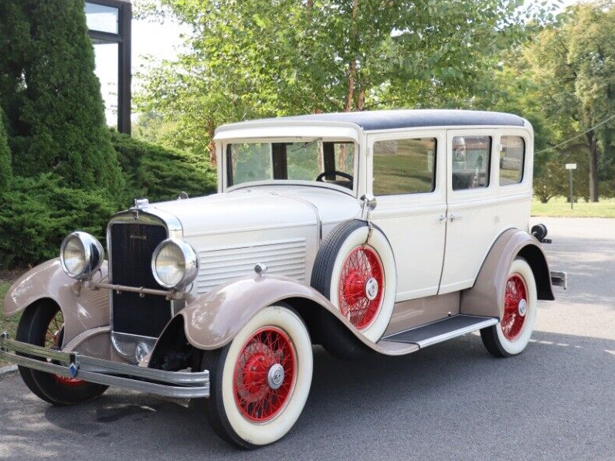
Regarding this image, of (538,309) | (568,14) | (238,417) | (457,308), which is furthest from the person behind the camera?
(568,14)

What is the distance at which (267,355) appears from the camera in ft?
15.3

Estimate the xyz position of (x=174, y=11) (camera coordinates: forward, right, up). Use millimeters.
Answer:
(22600, -3662, 6029)

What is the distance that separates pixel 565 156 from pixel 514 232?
46878 millimetres

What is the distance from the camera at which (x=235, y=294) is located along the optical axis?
446cm

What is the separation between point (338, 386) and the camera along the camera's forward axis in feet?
19.2

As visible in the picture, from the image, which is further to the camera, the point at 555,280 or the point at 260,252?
the point at 555,280

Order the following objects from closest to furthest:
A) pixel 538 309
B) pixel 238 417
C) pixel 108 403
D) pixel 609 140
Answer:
pixel 238 417 < pixel 108 403 < pixel 538 309 < pixel 609 140

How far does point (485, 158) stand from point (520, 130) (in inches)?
24.9

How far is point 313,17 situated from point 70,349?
310 inches

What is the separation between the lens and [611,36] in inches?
1692

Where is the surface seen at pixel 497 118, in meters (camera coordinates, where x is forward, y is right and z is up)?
(6.86, 1.56, 0.92)

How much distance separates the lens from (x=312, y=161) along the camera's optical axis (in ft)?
19.8

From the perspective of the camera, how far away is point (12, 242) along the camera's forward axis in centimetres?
873

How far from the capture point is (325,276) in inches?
200

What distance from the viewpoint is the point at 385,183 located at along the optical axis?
5847 mm

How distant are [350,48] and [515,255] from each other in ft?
18.6

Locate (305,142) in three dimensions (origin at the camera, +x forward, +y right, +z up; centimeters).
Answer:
(603, -1, 64)

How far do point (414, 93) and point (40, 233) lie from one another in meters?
6.06

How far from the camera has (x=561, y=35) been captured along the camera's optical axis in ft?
149

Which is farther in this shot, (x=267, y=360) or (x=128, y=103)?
(x=128, y=103)

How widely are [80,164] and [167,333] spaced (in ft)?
19.7

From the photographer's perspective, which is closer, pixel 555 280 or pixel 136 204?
pixel 136 204
